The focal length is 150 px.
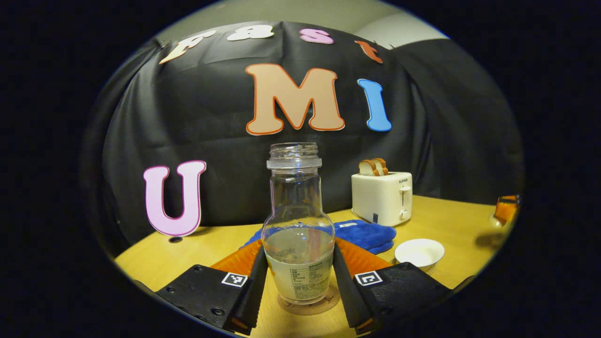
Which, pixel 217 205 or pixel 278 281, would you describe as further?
pixel 217 205

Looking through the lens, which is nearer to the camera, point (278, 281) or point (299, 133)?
point (278, 281)

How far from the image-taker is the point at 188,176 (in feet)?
1.30

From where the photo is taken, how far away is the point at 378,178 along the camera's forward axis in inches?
13.63

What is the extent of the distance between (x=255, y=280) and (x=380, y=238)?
26.5 centimetres

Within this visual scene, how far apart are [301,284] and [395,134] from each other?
2.353 feet

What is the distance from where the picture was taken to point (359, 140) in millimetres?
535

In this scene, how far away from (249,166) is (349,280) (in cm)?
45.0

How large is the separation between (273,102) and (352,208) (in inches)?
20.29

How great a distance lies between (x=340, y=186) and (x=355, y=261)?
0.46 metres

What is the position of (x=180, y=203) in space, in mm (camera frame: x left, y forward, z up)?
(416, 397, -124)

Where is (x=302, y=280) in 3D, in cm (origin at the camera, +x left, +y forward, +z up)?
(-0.3, 9.1, -9.8)

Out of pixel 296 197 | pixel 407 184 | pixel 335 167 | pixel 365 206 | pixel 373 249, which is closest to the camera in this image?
pixel 296 197

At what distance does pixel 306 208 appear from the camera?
3.83 inches

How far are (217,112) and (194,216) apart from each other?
389 millimetres

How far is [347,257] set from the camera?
0.09 metres

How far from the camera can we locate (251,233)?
407 mm

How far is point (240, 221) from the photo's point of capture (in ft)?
1.54

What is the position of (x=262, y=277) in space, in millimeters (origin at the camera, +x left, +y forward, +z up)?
(27, 83, -89)

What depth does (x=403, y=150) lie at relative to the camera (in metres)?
0.58

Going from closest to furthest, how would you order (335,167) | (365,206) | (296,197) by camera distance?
(296,197) < (365,206) < (335,167)

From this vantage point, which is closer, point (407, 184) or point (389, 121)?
point (407, 184)

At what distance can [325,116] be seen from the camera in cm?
49.8
